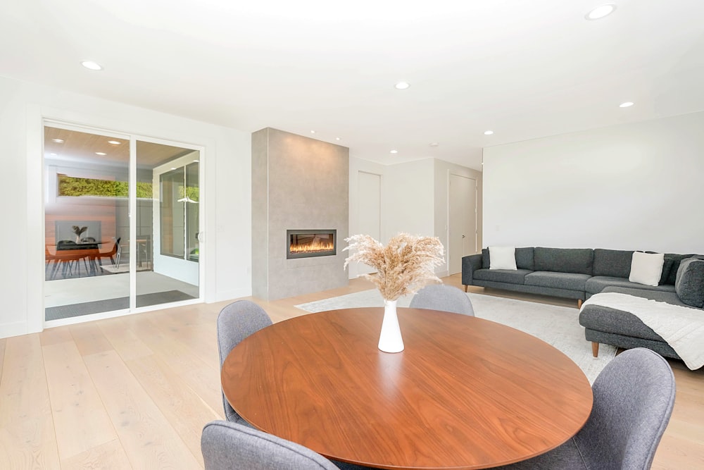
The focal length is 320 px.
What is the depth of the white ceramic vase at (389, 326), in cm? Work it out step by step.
Edges: (391, 300), (391, 353)
Physical span ≈ 19.3 cm
Span in pixels = 353 - 300 = 53 px
Depth = focal length · physical span / span in pixels = 320 · 19.3 / 53 = 116.5 cm
